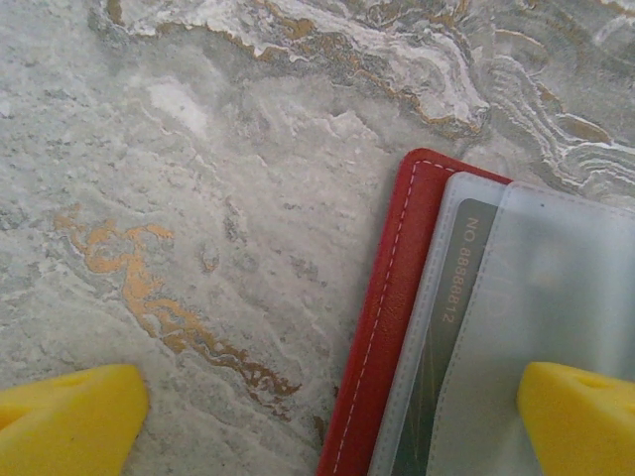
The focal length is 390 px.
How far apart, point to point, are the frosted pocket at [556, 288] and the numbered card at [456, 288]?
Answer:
2.6 centimeters
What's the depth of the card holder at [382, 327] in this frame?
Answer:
9.6 centimeters
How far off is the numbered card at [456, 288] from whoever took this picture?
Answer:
9.5 centimeters
